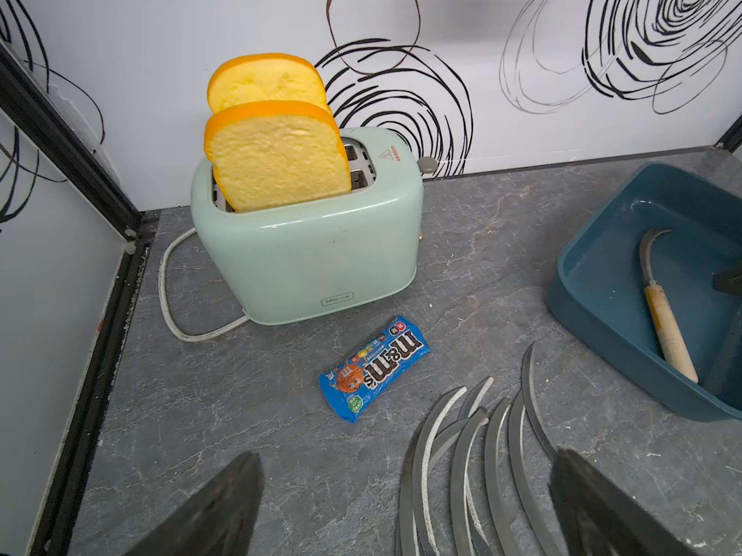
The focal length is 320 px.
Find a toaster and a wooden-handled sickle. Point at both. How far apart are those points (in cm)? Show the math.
Toaster: pixel (312, 258), depth ≈ 30.9 cm
Wooden-handled sickle: pixel (675, 352), depth ≈ 37.8 cm
Difference in the image plane ≈ 42.8 cm
Depth difference = 37.8 − 30.9 = 6.9 cm
Distance = √(difference in the image plane² + depth difference²) = √(42.8² + 6.9²) = 43.4 cm
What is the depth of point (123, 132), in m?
0.437
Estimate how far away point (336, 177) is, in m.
0.286
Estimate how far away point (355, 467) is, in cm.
31.9
